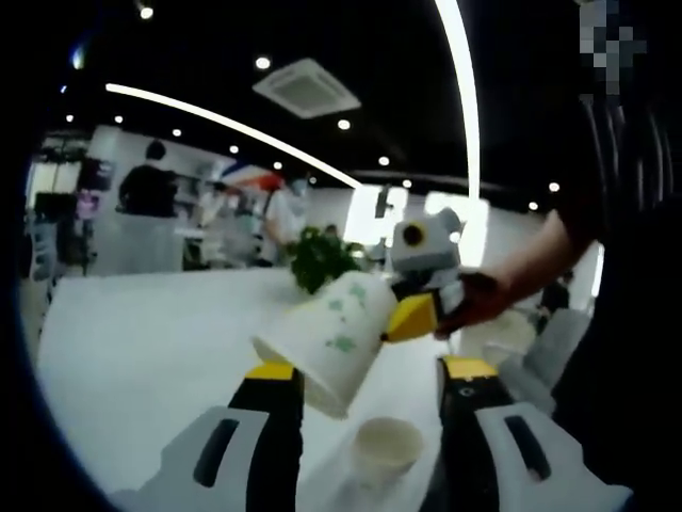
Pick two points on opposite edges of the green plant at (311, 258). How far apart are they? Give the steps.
Actual size ≈ 24.0 cm
Edges: (291, 269), (344, 242)
Size in pixels = √((344 − 291)² + (269 − 242)²) = 59 px
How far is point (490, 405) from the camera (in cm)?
6.0
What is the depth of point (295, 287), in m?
1.096
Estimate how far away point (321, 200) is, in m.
6.226
